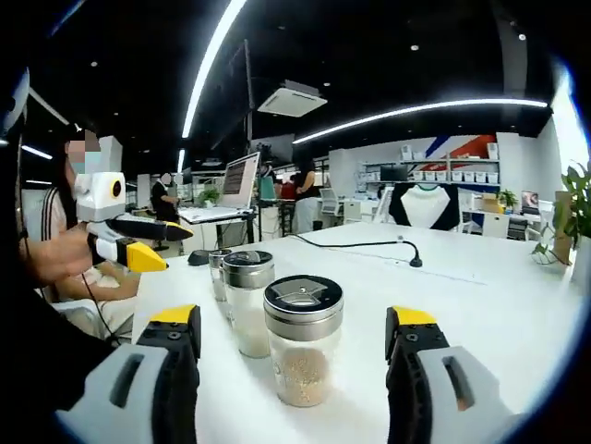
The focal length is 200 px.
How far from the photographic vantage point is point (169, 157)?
514.1 centimetres

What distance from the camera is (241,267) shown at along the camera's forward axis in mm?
177

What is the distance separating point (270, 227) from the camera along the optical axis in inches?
87.08

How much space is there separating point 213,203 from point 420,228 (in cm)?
299.6

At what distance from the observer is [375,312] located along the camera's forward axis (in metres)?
0.27

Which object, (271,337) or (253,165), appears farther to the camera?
(253,165)

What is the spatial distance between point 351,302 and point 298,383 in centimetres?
21.7

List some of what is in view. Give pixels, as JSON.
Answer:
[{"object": "glass seasoning bottle", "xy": [303, 340]}, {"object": "white table", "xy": [499, 306]}, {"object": "person", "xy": [78, 249]}]

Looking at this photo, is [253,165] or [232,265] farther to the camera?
[253,165]

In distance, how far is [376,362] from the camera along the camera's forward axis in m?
0.17

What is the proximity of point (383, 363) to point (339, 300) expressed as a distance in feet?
0.47

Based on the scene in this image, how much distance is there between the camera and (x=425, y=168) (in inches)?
161.55

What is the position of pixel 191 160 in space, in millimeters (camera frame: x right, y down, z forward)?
(-3117, -1881, 5233)

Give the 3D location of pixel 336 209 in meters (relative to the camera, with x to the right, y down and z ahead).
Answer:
(0.854, -0.230, 3.702)

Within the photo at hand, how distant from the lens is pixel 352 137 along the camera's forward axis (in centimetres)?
541.4

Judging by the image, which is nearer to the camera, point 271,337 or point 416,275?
point 271,337

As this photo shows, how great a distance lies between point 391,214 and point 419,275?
2.749 ft

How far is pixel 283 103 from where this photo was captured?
2.92m
